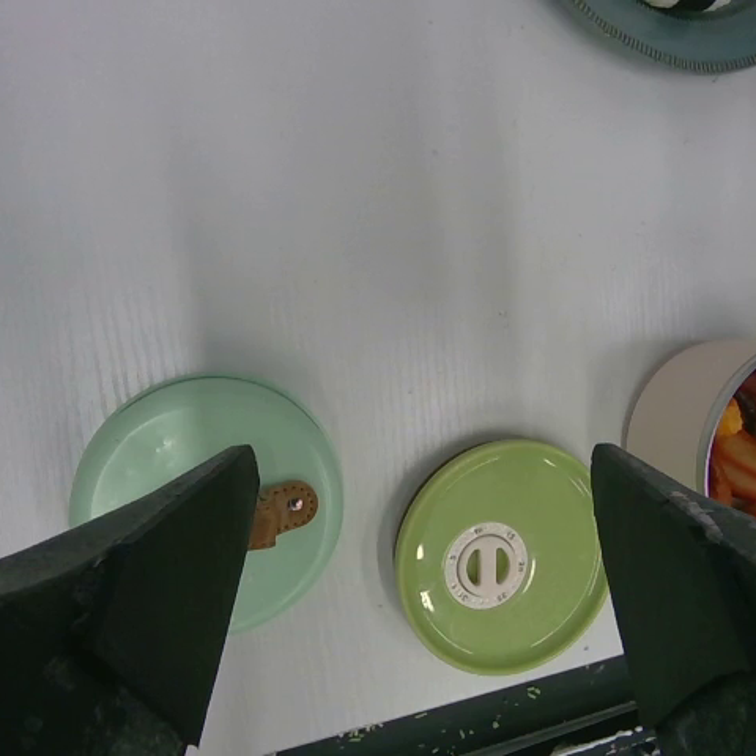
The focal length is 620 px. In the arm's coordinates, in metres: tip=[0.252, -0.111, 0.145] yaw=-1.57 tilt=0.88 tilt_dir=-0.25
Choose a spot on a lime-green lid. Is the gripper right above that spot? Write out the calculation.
Lime-green lid: pixel (500, 559)
Where the gripper would land: (338, 409)
Gap right in the image: about 0.076 m
Gap up in the image: about -0.074 m
Image right, in the arm's axes = (cos(yaw), sin(yaw)) = (cos(-1.57), sin(-1.57)) = (0.001, -1.000)
Image up, in the arm's axes = (-sin(yaw), cos(yaw)) = (1.000, 0.001)
Move = gap right * image right + gap up * image up = 0.076 * (0.001, -1.000) + (-0.074) * (1.000, 0.001) = (-0.074, -0.076) m
Goal = tip + move = (0.252, -0.111) + (-0.074, -0.076) = (0.178, -0.187) m
Length of the move = sqrt((-0.074)^2 + (-0.076)^2) = 0.106 m
Lined up (within 0.02 m)? 0.106 >= 0.02, so no
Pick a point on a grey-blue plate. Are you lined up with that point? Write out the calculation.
Grey-blue plate: pixel (747, 32)
Where the gripper would land: (338, 409)
Gap right in the image: about 0.205 m
Gap up in the image: about 0.187 m
Image right, in the arm's axes = (cos(yaw), sin(yaw)) = (cos(-1.57), sin(-1.57)) = (0.001, -1.000)
Image up, in the arm's axes = (-sin(yaw), cos(yaw)) = (1.000, 0.001)
Move = gap right * image right + gap up * image up = 0.205 * (0.001, -1.000) + 0.187 * (1.000, 0.001) = (0.187, -0.205) m
Goal = tip + move = (0.252, -0.111) + (0.187, -0.205) = (0.439, -0.316) m
Length of the move = sqrt(0.187^2 + (-0.205)^2) = 0.277 m
Lined up (within 0.02 m)? 0.277 >= 0.02, so no
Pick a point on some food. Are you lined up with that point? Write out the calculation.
Food: pixel (741, 449)
Where the gripper would land: (338, 409)
Gap right in the image: about 0.201 m
Gap up in the image: about -0.024 m
Image right, in the arm's axes = (cos(yaw), sin(yaw)) = (cos(-1.57), sin(-1.57)) = (0.001, -1.000)
Image up, in the arm's axes = (-sin(yaw), cos(yaw)) = (1.000, 0.001)
Move = gap right * image right + gap up * image up = 0.201 * (0.001, -1.000) + (-0.024) * (1.000, 0.001) = (-0.024, -0.201) m
Goal = tip + move = (0.252, -0.111) + (-0.024, -0.201) = (0.228, -0.312) m
Length of the move = sqrt((-0.024)^2 + (-0.201)^2) = 0.202 m
Lined up (within 0.02 m)? 0.202 >= 0.02, so no
